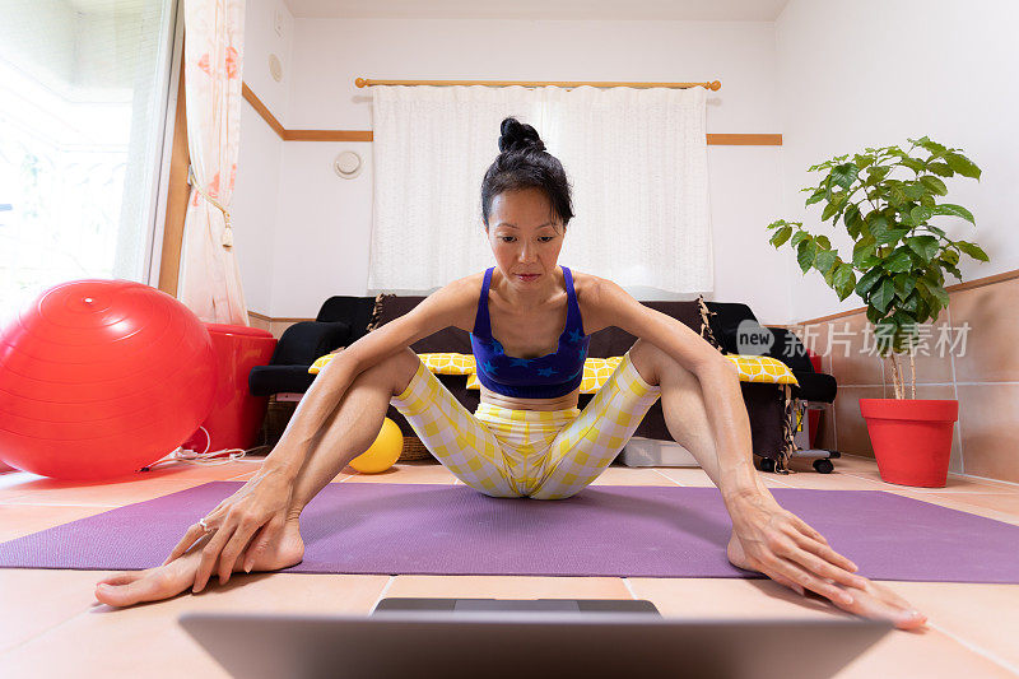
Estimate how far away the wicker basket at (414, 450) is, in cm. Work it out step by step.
Opposite edges: (398, 460), (433, 460)
Physical size ≈ 17.7 cm
Apparent size = 433 - 398 = 35 px
Focal length ≈ 530 px
Depth = focal length * physical size / apparent size = 530 * 17.7 / 35 = 268.0 cm
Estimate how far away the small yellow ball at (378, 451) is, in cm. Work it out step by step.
Opposite edges: (397, 424), (358, 473)
Physical size ≈ 25.9 cm
Apparent size = sqrt((397 - 358)^2 + (473 - 424)^2) = 63 px
Depth = focal length * physical size / apparent size = 530 * 25.9 / 63 = 217.9 cm
